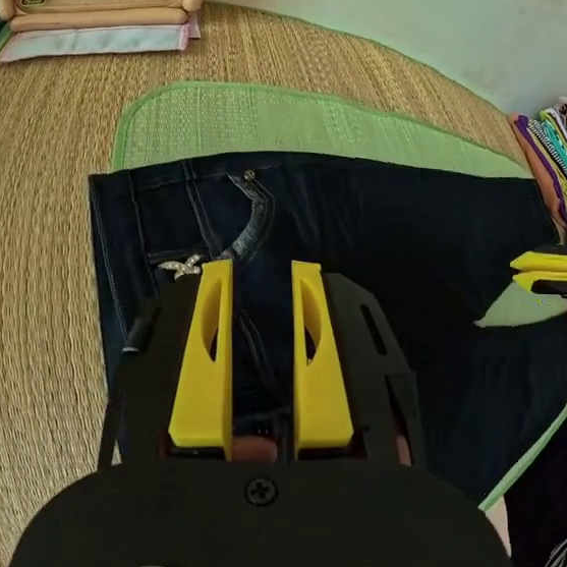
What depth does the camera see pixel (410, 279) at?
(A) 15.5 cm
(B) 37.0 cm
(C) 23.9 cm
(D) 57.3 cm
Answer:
B
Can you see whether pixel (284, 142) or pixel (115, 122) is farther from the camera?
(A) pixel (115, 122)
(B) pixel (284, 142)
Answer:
B
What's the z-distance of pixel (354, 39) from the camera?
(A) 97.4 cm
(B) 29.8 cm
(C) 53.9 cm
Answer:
C
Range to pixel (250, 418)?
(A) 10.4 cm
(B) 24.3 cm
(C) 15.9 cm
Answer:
B
